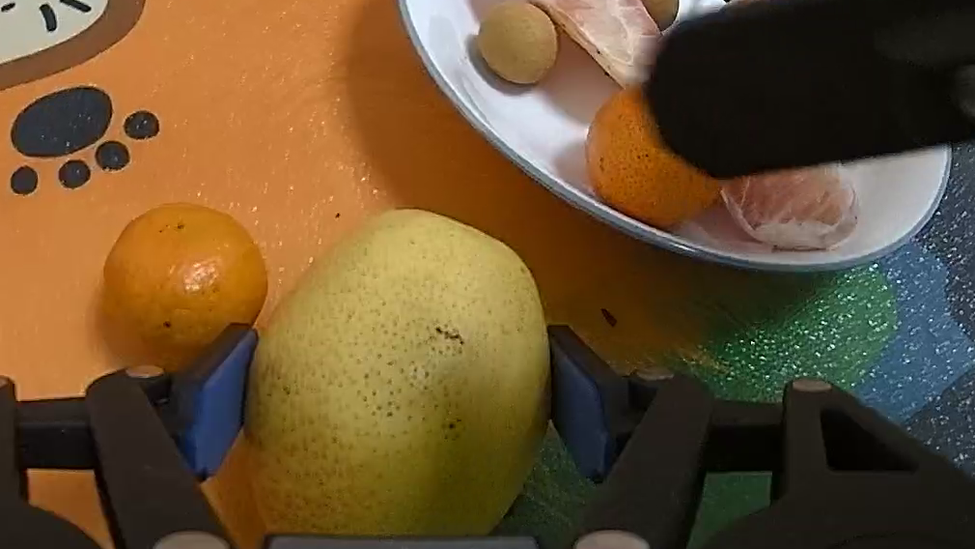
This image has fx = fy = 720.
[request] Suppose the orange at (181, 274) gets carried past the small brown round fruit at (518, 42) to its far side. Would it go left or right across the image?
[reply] right
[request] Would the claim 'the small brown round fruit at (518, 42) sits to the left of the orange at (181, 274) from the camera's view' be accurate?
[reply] no
